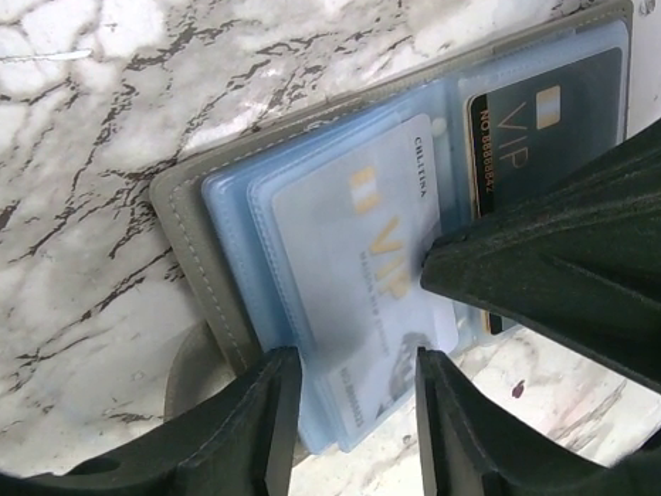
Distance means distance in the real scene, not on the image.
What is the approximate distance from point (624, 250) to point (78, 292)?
132 millimetres

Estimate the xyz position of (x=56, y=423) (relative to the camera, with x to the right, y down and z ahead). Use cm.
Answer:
(-6.7, 4.3, 14.0)

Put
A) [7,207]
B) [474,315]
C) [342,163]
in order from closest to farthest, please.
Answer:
[7,207]
[342,163]
[474,315]

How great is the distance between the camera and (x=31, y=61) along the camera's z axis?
112mm

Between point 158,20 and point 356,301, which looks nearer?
point 158,20

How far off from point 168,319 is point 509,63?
0.115m

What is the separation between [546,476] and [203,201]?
95mm

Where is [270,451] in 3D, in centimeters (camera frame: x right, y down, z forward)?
(-1.1, 3.9, 10.5)

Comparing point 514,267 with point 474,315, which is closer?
point 514,267

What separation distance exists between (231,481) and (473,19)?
0.442 feet

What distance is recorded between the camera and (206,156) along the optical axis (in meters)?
0.131

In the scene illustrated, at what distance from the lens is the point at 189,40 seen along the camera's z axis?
124mm

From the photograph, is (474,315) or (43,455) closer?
(43,455)

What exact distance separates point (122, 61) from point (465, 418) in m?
0.097

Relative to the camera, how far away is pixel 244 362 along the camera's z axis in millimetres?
153

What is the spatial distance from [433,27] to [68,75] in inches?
3.52

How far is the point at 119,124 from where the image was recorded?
123 mm

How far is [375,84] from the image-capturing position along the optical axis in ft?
0.487

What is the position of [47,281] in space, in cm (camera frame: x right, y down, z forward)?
(-6.2, 0.8, 12.7)

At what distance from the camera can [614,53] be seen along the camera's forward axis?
0.162 metres

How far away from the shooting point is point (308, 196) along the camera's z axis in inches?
5.35

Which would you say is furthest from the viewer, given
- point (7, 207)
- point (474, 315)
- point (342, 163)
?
point (474, 315)

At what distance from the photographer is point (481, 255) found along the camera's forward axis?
15.0cm
